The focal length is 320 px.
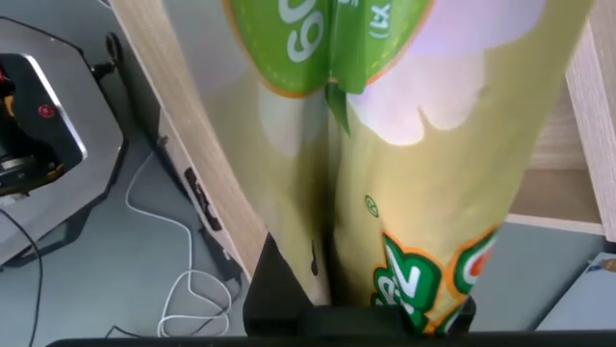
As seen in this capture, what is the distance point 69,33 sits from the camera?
33.74 inches

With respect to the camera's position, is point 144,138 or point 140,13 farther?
point 144,138

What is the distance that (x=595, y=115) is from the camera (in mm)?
266

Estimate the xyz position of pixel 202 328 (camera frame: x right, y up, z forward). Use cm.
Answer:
(-34.7, -52.3, 104.5)

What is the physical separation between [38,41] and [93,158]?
0.28 meters

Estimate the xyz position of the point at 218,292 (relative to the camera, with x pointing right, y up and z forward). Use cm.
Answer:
(-30.2, -41.2, 107.0)

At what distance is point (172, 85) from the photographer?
36.1 centimetres

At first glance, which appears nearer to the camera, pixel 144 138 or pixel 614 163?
pixel 614 163

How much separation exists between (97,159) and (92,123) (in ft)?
0.29

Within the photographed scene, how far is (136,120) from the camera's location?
0.97 metres

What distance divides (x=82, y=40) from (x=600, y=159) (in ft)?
3.68

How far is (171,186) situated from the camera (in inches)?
40.44

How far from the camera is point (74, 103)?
75.6 cm

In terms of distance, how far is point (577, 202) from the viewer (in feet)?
1.07

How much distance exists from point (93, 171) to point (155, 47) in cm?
56.8

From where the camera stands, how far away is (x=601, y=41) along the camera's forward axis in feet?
0.81
